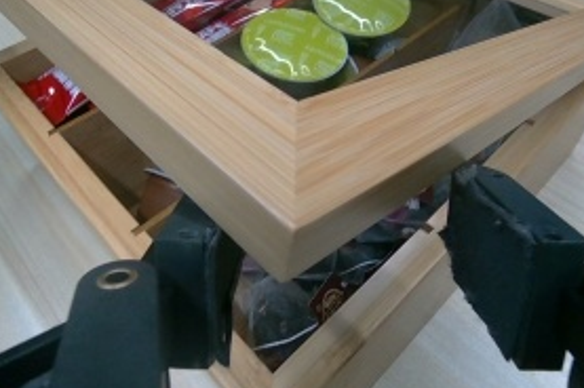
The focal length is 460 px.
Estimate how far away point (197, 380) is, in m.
0.194
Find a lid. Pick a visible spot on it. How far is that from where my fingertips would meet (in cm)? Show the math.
Where the fingertips would meet: at (343, 191), depth ~ 11.2 cm
Lid: at (361, 1), depth ~ 24.8 cm
Ahead = object depth - fingertip depth = 24.8 - 11.2 = 13.6 cm
Right of the fingertips ~ 2.1 cm
Down from the fingertips ~ -9.5 cm
Total distance = sqrt(ahead**2 + right**2 + down**2) = sqrt(13.6**2 + 2.1**2 + (-9.5)**2) = 16.7 cm
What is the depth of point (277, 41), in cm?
22.6
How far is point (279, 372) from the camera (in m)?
0.124
